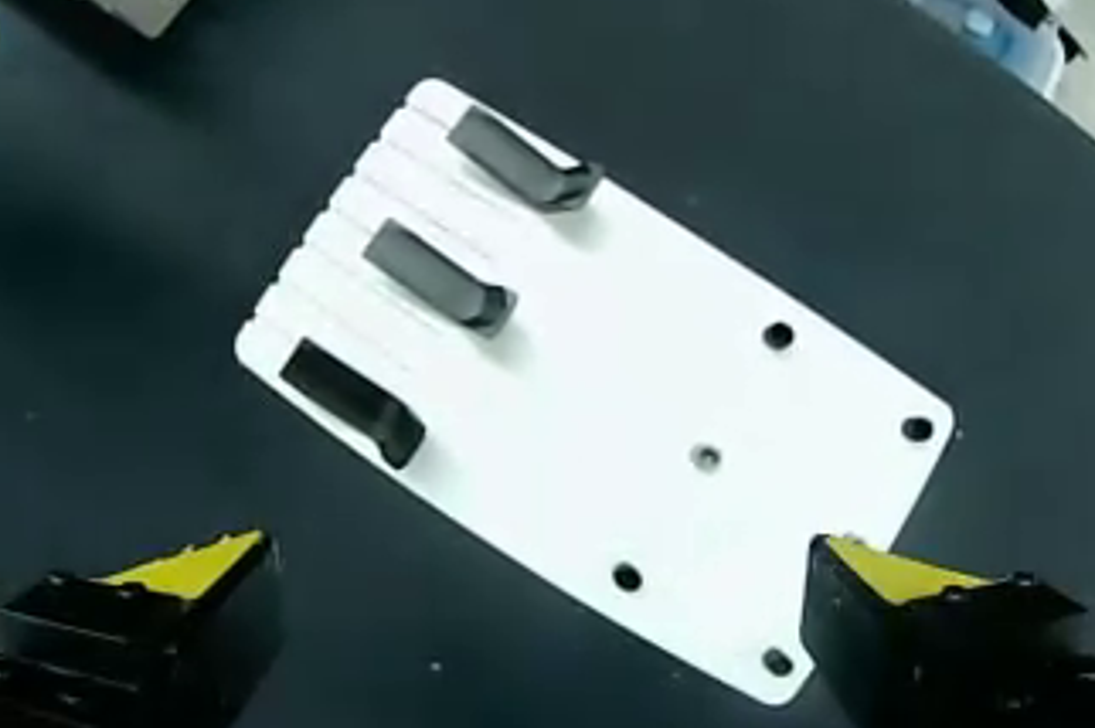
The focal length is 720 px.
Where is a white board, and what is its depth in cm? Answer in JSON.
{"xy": [634, 433], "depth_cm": 29.6}
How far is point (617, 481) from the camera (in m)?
0.292
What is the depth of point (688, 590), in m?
0.281
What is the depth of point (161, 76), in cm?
34.5
